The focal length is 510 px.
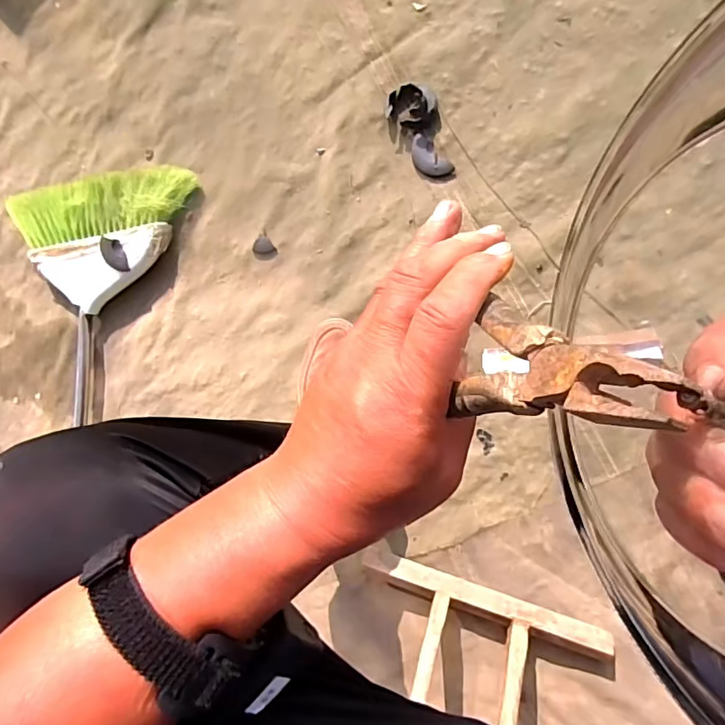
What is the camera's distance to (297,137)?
693mm

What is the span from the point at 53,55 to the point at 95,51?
0.069m

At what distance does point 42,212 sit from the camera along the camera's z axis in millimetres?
752

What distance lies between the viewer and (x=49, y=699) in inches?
8.11

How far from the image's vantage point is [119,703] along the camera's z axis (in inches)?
8.20

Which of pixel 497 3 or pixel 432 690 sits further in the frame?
pixel 432 690

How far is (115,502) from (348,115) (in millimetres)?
571

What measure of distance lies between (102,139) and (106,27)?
0.505ft

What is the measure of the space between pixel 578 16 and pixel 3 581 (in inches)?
30.14

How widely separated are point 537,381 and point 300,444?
113 mm

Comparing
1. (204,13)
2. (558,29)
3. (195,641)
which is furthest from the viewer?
(204,13)

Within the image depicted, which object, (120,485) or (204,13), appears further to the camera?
(204,13)

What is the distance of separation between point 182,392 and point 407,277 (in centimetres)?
63.0

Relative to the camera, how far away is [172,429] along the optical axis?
15.05 inches

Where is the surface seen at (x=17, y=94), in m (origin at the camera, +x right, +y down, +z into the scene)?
(-0.521, -0.405, 0.773)

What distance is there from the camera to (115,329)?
796 mm

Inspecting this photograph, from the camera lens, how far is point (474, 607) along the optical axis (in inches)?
26.09

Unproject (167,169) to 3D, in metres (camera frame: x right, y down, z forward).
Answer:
(-0.277, -0.275, 0.727)

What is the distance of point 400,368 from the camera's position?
0.210 meters

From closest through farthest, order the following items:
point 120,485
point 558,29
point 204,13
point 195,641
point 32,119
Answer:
point 195,641 → point 120,485 → point 558,29 → point 204,13 → point 32,119

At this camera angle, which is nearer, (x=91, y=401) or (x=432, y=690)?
(x=432, y=690)

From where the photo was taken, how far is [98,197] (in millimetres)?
733

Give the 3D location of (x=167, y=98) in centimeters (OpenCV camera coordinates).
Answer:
(-27.9, -37.7, 72.9)
